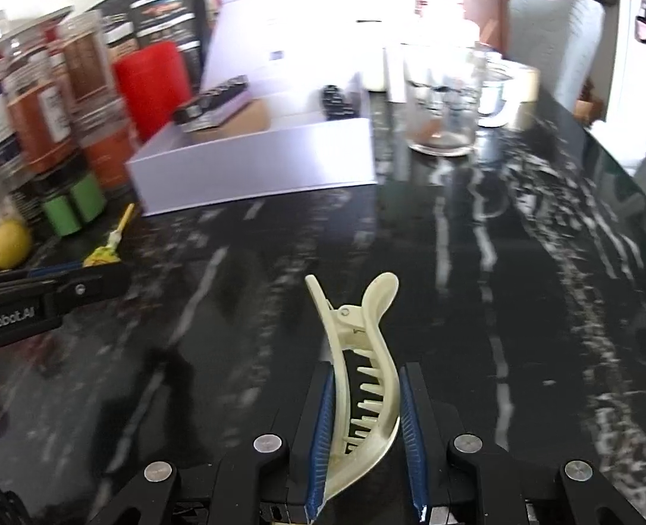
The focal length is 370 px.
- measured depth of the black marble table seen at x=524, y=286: 0.191 metres
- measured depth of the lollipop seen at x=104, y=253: 0.185 metres
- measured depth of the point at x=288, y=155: 0.292 metres
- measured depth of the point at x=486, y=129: 0.373 metres
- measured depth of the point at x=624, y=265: 0.186 metres
